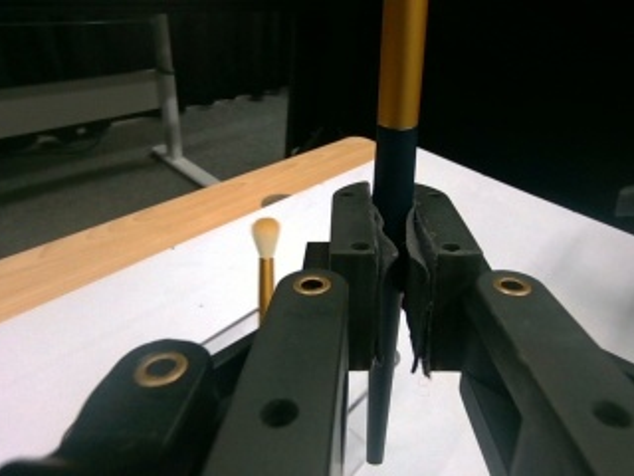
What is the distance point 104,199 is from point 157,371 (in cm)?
175.3

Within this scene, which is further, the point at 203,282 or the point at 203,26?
the point at 203,26

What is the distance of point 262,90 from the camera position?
2.641 meters

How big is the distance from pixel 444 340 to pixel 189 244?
0.351 meters

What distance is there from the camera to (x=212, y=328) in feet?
1.076

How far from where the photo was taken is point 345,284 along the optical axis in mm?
76

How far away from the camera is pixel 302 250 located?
0.412 meters

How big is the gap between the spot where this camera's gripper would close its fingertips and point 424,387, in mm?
219

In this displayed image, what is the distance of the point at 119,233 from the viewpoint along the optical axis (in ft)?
1.446

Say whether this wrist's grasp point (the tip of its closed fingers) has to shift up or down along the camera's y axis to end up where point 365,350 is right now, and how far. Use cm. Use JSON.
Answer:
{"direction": "down", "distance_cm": 2.1}

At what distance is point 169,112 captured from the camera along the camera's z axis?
1.737 metres

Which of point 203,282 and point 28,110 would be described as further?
point 28,110

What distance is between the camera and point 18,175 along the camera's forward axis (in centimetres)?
172.3

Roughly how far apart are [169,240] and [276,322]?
39.2cm

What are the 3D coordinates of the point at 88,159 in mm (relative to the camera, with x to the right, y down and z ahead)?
(-946, -326, 1876)

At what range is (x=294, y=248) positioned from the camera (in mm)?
413

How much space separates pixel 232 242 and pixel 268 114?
2226 millimetres

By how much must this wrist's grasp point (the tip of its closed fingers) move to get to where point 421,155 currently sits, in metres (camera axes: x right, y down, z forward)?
(0.131, -0.121, 0.502)

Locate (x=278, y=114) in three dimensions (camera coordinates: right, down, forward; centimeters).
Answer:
(-21.8, -71.9, 252.7)

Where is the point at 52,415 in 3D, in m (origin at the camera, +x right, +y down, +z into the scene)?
(-0.154, 0.104, 0.265)

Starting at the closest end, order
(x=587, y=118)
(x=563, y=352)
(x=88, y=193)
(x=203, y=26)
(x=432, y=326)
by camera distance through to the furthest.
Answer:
(x=563, y=352) < (x=432, y=326) < (x=587, y=118) < (x=88, y=193) < (x=203, y=26)

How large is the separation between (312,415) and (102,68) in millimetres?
2190

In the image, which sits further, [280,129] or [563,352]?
[280,129]

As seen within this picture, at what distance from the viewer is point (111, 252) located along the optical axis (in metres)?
0.415

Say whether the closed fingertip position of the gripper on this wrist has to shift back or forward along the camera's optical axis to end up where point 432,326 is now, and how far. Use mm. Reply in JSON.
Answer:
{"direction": "back", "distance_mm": 26}

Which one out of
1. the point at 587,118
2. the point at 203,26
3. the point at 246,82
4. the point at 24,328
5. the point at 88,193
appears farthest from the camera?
the point at 246,82

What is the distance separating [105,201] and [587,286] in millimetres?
1615
